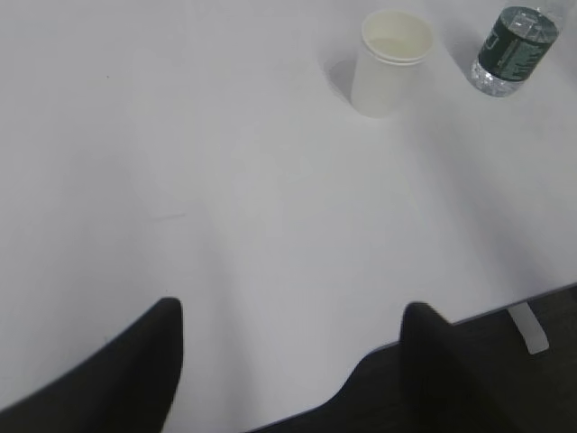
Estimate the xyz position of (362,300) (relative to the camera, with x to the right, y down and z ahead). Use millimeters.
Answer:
(59, 78, 351)

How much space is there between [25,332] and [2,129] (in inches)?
7.78

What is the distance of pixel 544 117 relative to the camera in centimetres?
48.7

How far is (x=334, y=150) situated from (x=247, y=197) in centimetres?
10.1

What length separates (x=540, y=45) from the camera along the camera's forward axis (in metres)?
0.429

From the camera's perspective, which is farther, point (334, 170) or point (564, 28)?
point (564, 28)

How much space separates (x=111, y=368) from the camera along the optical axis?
0.080 m

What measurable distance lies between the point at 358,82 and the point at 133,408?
40.5 centimetres

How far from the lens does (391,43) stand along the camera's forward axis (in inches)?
16.93

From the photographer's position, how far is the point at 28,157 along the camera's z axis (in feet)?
1.287

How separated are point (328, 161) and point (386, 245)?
10.0 cm

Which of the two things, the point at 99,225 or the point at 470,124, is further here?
the point at 470,124

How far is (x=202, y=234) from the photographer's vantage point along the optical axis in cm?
36.9

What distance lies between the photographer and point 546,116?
1.603 feet

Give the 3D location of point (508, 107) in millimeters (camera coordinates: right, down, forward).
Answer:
(242, -103, 490)

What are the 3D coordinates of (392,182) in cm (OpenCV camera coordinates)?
(9.8, -1.8, 41.8)

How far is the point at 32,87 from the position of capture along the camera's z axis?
1.434 feet

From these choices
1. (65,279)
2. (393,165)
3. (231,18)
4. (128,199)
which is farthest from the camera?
(231,18)

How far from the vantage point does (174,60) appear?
18.81 inches

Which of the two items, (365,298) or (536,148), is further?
(536,148)

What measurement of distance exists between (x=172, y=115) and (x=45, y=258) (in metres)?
0.174

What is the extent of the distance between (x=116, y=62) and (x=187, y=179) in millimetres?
170

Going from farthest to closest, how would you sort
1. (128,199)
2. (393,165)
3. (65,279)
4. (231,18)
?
(231,18) → (393,165) → (128,199) → (65,279)
